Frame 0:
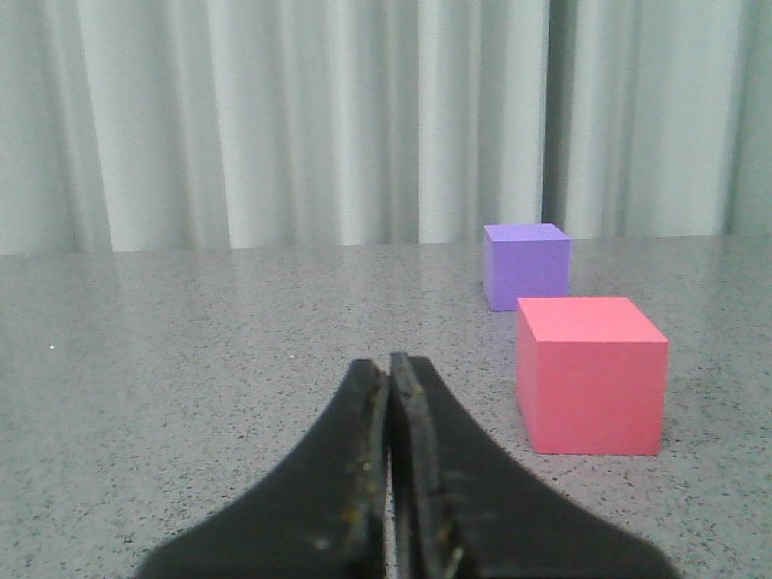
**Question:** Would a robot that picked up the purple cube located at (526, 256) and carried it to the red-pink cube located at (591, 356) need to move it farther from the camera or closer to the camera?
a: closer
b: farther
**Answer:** a

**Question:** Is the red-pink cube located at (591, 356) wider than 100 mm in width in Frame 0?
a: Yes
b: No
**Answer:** b

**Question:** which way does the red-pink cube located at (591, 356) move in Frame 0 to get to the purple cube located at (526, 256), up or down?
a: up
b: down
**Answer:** a

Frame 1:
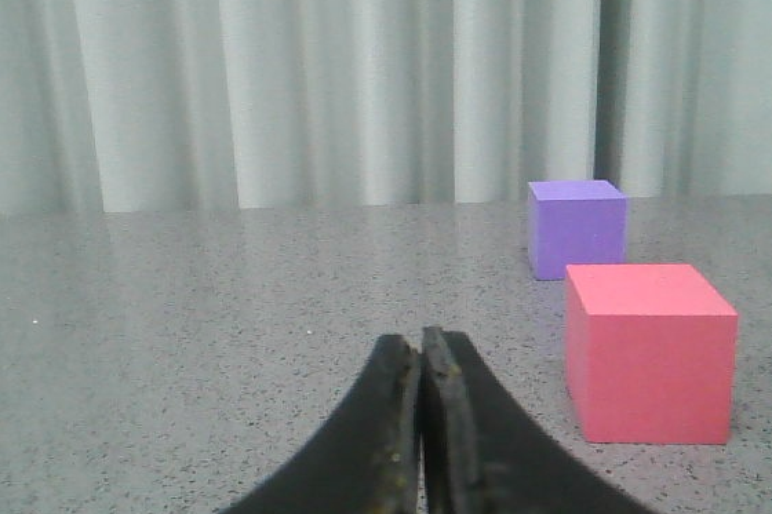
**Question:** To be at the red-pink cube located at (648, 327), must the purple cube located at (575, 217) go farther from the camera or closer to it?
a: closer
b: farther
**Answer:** a

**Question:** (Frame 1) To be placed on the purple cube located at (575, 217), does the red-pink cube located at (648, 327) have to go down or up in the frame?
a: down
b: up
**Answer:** b

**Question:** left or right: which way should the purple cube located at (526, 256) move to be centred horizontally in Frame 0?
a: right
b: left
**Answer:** b

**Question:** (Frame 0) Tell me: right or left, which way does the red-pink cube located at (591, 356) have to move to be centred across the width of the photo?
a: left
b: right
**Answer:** a

